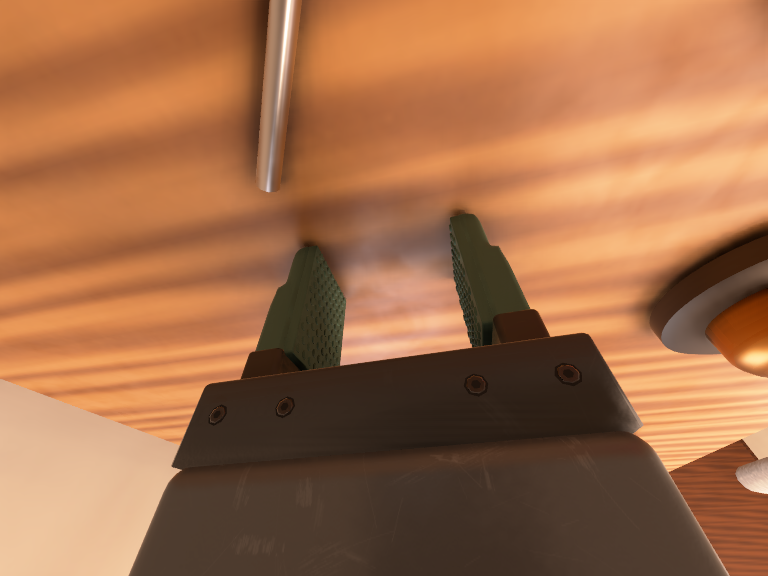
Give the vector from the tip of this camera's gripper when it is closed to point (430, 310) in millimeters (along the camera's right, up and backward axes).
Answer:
(22, -23, -28)

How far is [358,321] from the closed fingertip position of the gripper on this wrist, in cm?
4.9

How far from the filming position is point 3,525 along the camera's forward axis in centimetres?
29.0

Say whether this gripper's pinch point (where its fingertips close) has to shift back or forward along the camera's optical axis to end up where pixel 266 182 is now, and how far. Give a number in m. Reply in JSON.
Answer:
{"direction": "back", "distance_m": 0.036}

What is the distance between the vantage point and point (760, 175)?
0.10 metres

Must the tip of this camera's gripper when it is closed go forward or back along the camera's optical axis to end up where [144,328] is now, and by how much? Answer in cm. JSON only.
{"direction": "forward", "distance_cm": 3.6}

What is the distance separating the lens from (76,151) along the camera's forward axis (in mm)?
95

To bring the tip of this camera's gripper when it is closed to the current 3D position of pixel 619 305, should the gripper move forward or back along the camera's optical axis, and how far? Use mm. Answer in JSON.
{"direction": "forward", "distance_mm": 27}

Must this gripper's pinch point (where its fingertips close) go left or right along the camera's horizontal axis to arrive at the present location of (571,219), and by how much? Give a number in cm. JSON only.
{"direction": "right", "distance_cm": 7.3}

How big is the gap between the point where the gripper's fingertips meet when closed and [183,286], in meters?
0.10

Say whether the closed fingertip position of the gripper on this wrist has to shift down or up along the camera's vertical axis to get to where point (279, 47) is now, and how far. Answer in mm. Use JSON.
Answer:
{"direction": "up", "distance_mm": 48}

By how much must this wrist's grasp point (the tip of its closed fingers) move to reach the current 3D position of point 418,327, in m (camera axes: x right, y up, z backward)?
(0.017, -0.034, -0.039)

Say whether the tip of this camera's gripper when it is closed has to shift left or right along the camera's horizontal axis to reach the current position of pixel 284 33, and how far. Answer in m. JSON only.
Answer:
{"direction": "left", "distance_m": 0.027}

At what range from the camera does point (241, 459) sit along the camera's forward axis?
6.1 centimetres

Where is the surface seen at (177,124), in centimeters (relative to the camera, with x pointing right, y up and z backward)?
(-6.4, 5.1, -8.9)

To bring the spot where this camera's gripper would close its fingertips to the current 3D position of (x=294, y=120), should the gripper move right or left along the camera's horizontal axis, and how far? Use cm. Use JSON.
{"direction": "left", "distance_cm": 3.1}

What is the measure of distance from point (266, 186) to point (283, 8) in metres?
0.05

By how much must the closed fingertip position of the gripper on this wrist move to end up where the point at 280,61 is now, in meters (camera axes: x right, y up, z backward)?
(-0.029, 0.046, 0.059)
